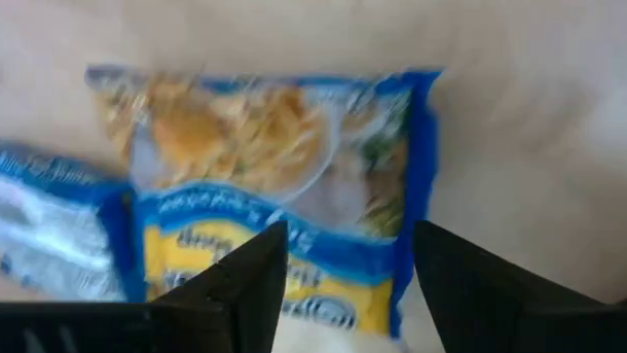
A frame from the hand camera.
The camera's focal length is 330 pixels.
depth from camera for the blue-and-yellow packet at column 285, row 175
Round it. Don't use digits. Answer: Twelve centimetres.
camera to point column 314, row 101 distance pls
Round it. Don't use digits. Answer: Eleven centimetres.
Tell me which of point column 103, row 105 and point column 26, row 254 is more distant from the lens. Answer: Point column 26, row 254.
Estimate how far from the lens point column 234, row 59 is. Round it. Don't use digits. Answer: Fourteen centimetres.
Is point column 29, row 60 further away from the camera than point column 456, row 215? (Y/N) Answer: Y.
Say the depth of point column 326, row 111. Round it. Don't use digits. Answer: Eleven centimetres.
